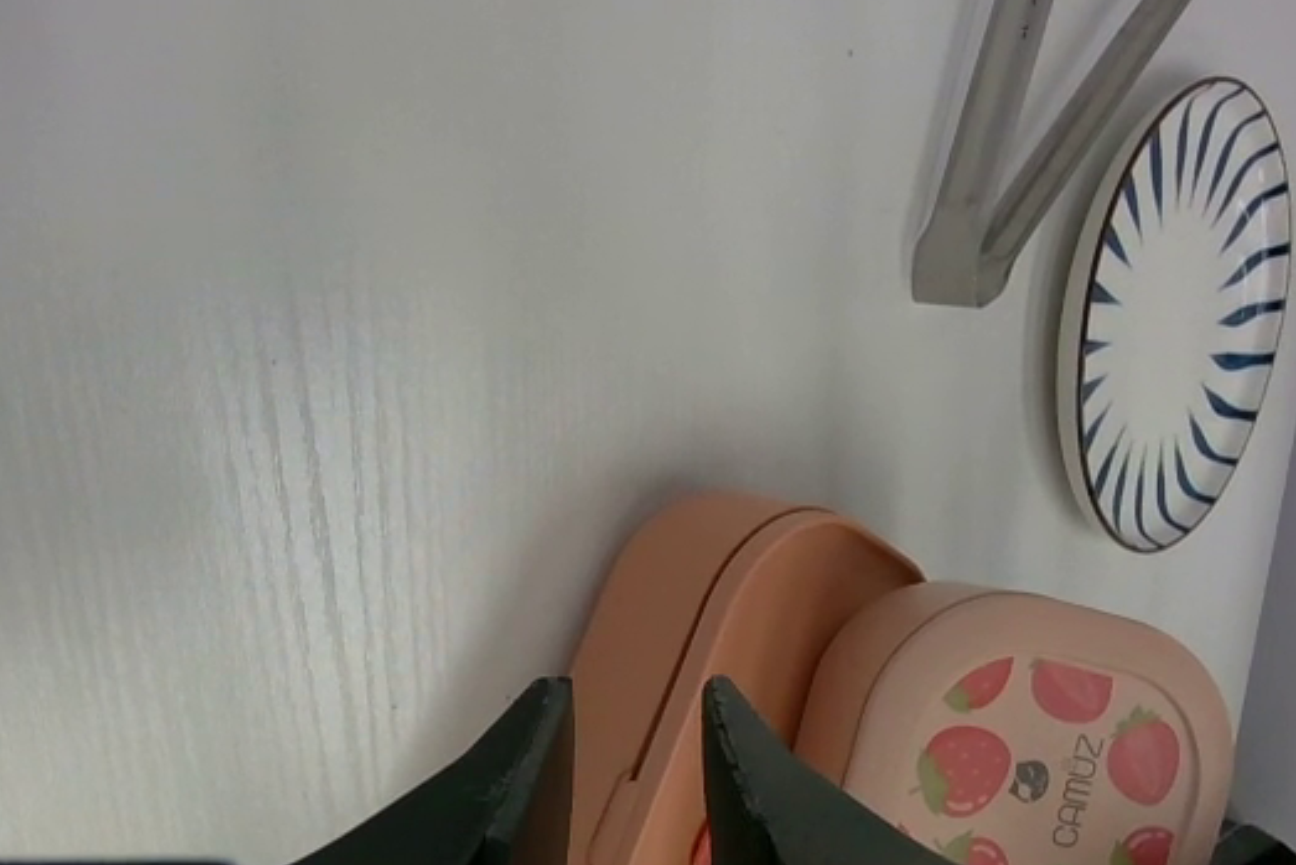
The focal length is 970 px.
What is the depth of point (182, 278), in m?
0.19
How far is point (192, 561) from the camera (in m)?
0.20
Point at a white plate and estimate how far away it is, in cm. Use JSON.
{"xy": [1170, 328], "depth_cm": 43.9}
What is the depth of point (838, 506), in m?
0.33
